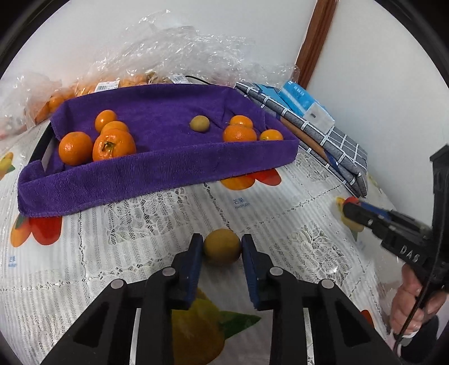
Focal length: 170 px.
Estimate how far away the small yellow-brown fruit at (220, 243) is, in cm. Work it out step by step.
True size: about 2.5 cm
Endpoints: (216, 229), (228, 264)
Size in the image = sqrt((228 - 216)^2 + (264 - 229)^2) = 37 px
Depth = focal length * true size / size in the image = 170 * 2.5 / 37 = 11.5 cm
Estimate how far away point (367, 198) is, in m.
0.24
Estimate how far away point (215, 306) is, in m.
0.10
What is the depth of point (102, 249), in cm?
10.1
